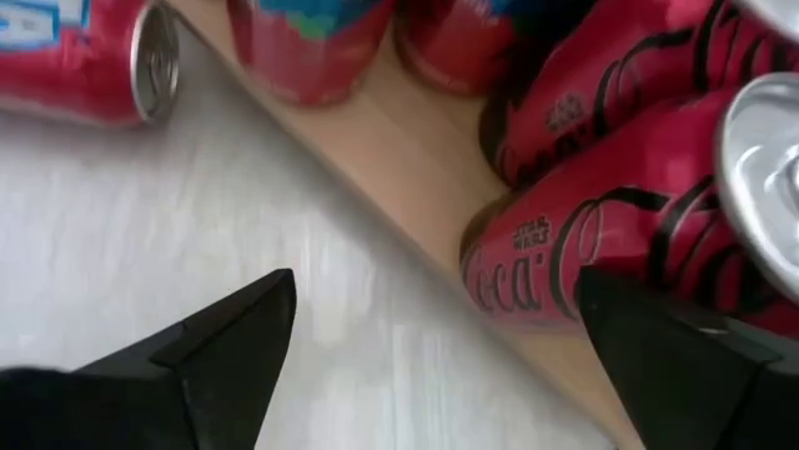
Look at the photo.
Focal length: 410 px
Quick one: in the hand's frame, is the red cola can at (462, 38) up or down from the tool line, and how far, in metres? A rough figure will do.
up by 0.07 metres
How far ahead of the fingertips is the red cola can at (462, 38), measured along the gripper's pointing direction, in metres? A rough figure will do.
0.09 metres
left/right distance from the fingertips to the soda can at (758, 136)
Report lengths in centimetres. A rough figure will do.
right by 7 centimetres
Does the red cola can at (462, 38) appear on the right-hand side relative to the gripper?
yep
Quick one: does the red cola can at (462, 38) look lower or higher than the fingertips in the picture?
higher
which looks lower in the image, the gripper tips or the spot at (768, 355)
the spot at (768, 355)
